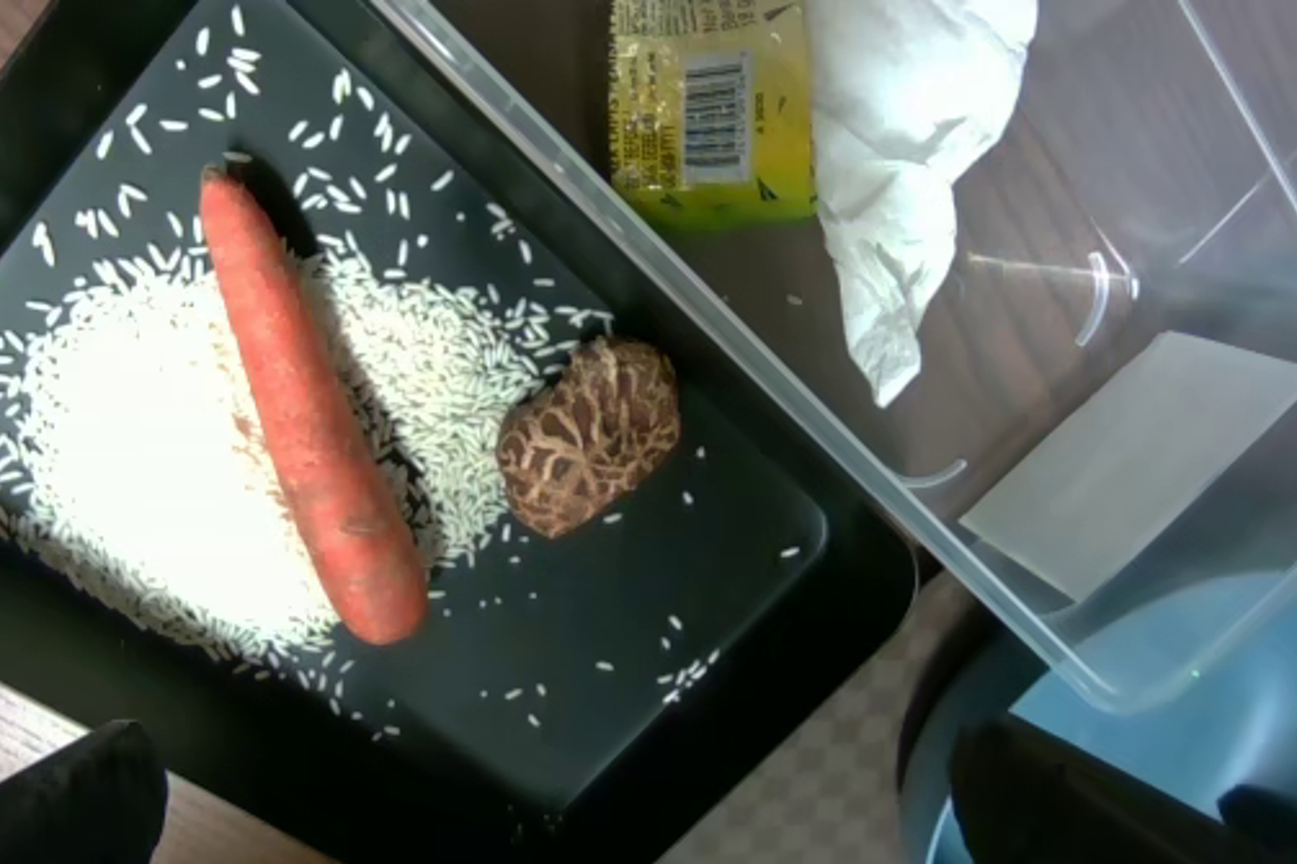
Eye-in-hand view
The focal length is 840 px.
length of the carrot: 132mm
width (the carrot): 23mm
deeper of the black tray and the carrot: the black tray
